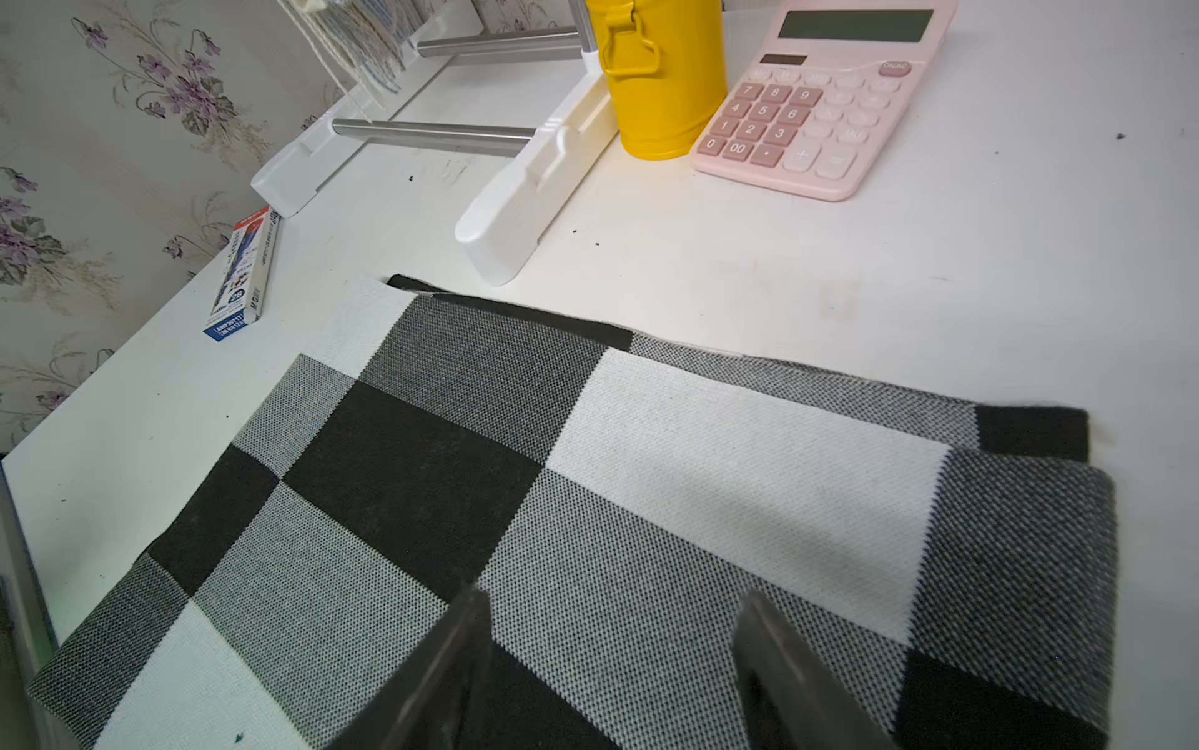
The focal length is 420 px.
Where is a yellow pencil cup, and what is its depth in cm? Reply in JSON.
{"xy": [659, 40], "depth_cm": 27.1}
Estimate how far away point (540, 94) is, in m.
0.459
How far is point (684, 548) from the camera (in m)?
0.184
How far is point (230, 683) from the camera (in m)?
0.217
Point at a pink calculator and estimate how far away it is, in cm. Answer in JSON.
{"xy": [797, 134], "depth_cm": 27.9}
